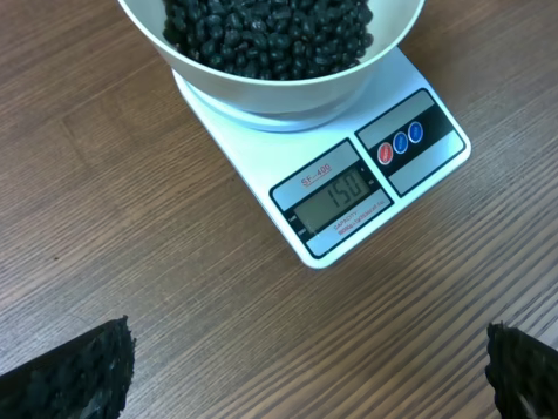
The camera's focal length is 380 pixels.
Lining the jaws up with the bowl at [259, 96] requires a translation of 28 mm to the left and 40 mm up.
To line up with the display at [347, 189], the gripper must shift right.
The Euclidean distance from the gripper fingertips to the scale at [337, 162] is 174 mm.
Looking down the gripper's axis, the fingertips are behind the bowl by 116 mm.
Measured along the approach axis, the fingertips are short of the display at [347, 189] by 164 mm.
